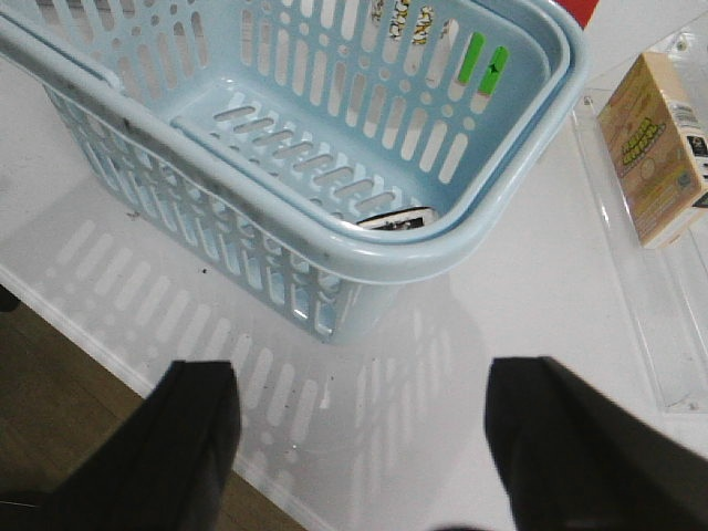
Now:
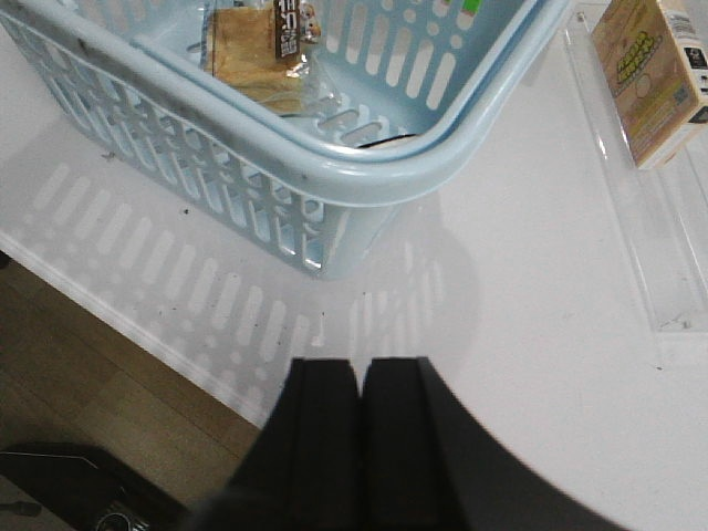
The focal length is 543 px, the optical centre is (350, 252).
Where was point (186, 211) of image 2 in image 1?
[204, 271]
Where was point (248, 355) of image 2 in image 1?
[255, 418]
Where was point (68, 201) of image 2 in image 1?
[90, 257]
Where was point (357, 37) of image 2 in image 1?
[376, 113]
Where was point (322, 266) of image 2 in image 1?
[333, 331]
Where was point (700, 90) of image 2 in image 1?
[703, 176]
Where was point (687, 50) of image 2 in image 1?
[690, 138]
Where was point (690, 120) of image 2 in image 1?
[694, 204]
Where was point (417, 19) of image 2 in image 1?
[432, 101]
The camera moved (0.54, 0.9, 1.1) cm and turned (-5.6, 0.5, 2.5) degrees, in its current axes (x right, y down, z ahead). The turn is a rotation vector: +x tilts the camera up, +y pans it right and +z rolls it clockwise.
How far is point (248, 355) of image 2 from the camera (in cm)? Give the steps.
In image 1: (255, 418)
Lens distortion: small
Corrected for the turn = (255, 418) rotated by (5.6, -0.5, -2.5) degrees = (259, 366)
Disparity in x = 259 − 248 = 11 px
Pixels from centre = 259 − 350 = -91 px
Depth = (focal length × move right − pixels from centre × move ahead) ÷ disparity = (543 × 0.54 − (-91) × 1.1) ÷ 11 = (293.22 − (-100.1)) ÷ 11 = 393.32 ÷ 11 = 35.8 cm
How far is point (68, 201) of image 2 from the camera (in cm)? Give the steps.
In image 1: (90, 257)
Lens distortion: small
Corrected for the turn = (90, 257) rotated by (5.6, -0.5, -2.5) degrees = (83, 215)
Disparity in x = 83 − 68 = 15 px
Pixels from centre = 83 − 350 = -267 px
Depth = (focal length × move right − pixels from centre × move ahead) ÷ disparity = (543 × 0.54 − (-267) × 1.1) ÷ 15 = (293.22 − (-293.7)) ÷ 15 = 586.92 ÷ 15 = 39.1 cm
